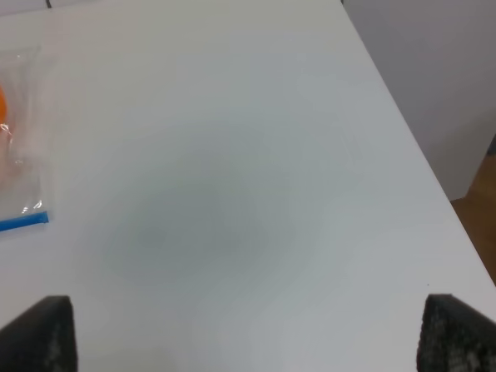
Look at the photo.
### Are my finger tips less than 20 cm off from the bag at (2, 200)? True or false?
False

